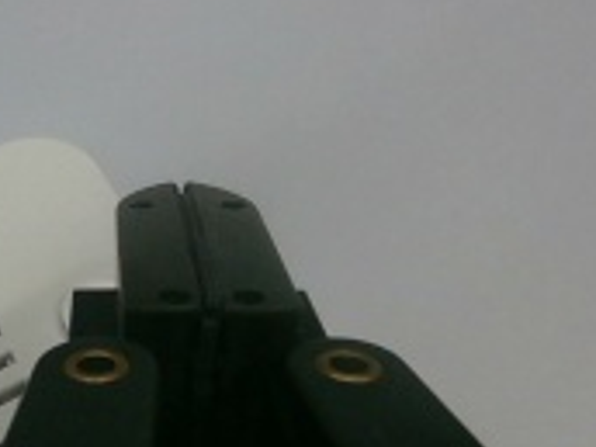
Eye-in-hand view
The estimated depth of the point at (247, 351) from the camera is 8 cm.
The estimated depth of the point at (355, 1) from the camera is 24 cm.
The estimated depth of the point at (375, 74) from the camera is 23 cm.
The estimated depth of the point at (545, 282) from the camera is 20 cm.
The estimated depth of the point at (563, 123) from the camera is 23 cm.
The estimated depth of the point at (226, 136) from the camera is 21 cm.
